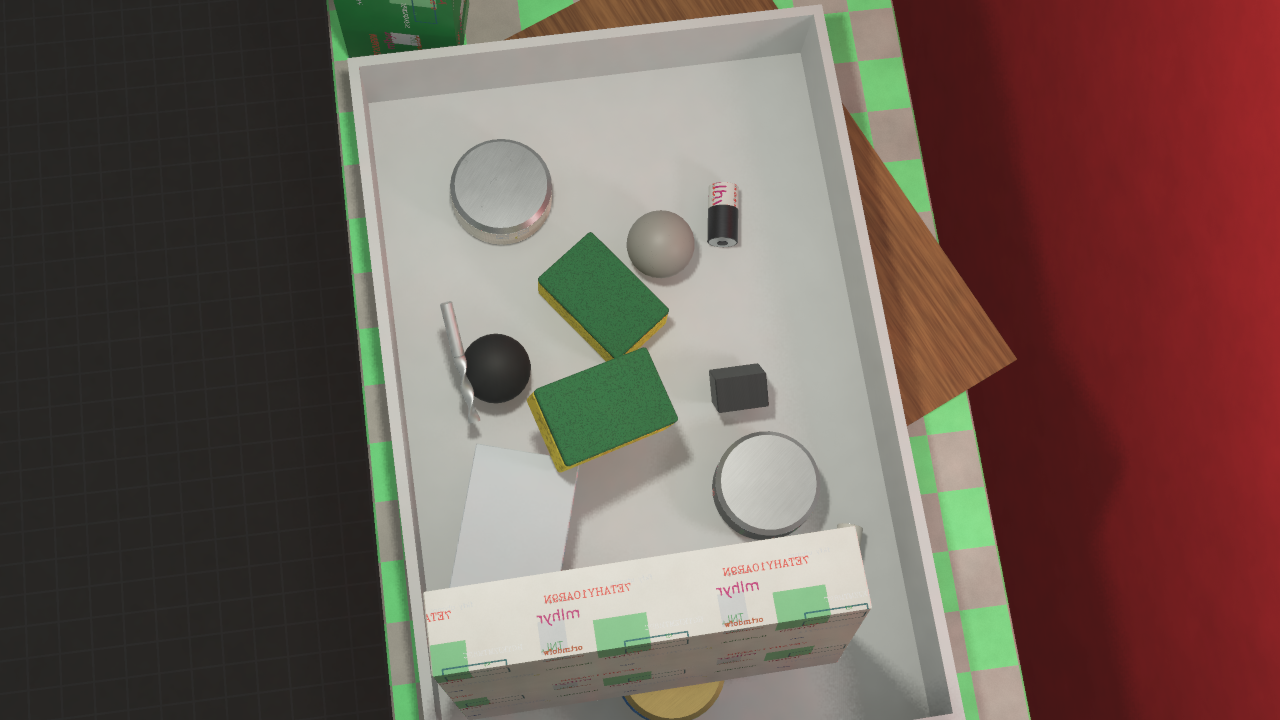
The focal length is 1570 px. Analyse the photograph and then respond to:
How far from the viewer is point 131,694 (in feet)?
6.769

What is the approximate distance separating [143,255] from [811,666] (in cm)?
137.0

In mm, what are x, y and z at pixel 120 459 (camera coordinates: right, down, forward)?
(-710, 136, 2142)

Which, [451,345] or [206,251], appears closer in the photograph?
[451,345]

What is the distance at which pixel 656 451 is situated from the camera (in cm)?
129.2

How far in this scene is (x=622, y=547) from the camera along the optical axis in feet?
4.165

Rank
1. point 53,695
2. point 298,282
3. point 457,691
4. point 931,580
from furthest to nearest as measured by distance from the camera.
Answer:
1. point 298,282
2. point 53,695
3. point 931,580
4. point 457,691

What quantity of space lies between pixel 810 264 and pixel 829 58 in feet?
0.570

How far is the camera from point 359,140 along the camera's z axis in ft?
4.169

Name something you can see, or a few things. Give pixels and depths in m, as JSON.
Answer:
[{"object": "can", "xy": [501, 191], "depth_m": 1.306}]

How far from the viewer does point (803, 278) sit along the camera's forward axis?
133.8cm

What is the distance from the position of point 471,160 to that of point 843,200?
313 millimetres

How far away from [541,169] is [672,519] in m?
0.311

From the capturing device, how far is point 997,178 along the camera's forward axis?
1.959 meters

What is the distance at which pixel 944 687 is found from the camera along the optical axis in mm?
1194

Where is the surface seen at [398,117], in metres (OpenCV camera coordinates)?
(-0.209, -0.210, 1.355)

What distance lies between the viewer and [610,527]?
4.177 feet

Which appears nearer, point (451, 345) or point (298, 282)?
point (451, 345)
